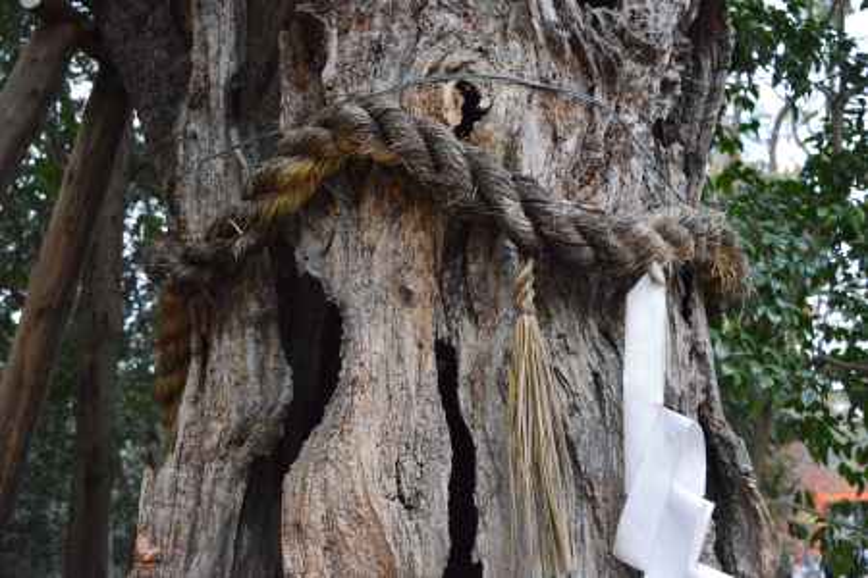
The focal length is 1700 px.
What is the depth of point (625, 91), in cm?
415.4
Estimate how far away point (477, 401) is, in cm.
373.8
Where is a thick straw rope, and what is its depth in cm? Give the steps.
Location: (458, 197)
Endpoints: (162, 243), (735, 237)
Apparent span = √((735 - 162)² + (243 - 237)²) = 573 px
Real span ≈ 125.0 cm
Depth = focal length × real span / apparent span = 1700 × 125.0 / 573 = 370.9 cm
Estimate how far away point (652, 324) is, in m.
3.707
